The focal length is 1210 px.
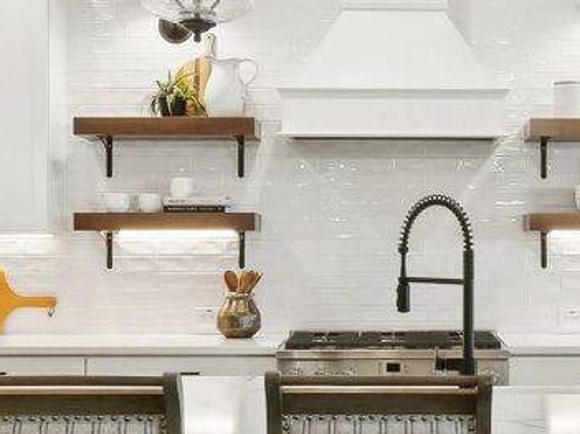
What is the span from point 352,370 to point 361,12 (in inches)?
58.2

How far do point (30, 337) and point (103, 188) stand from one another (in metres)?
0.69

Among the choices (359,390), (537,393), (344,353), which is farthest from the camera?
(344,353)

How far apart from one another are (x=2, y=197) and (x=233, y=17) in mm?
2690

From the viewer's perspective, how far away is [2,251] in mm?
5434

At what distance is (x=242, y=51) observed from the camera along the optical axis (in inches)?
209

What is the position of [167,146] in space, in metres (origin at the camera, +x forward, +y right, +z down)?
(5.36, -0.51, -0.30)

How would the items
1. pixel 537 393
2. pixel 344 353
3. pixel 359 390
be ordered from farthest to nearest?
pixel 344 353, pixel 537 393, pixel 359 390

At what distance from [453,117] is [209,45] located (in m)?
1.19

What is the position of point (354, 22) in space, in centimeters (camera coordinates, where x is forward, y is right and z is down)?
(496, 27, -79)

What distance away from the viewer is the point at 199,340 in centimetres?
493

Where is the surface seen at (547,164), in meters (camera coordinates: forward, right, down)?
(5.14, 1.11, -0.23)

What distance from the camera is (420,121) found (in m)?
4.72

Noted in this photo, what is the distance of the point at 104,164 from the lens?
538 centimetres

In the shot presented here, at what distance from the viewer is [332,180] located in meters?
5.26

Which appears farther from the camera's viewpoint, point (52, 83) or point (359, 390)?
point (52, 83)

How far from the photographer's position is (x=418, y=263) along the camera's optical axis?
17.1 ft

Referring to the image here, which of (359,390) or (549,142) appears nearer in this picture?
(359,390)

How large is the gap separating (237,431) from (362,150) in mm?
2763

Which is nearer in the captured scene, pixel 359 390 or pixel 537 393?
pixel 359 390

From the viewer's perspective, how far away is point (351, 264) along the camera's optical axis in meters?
5.24

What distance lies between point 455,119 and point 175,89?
3.96 feet

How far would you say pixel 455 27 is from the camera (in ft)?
16.7
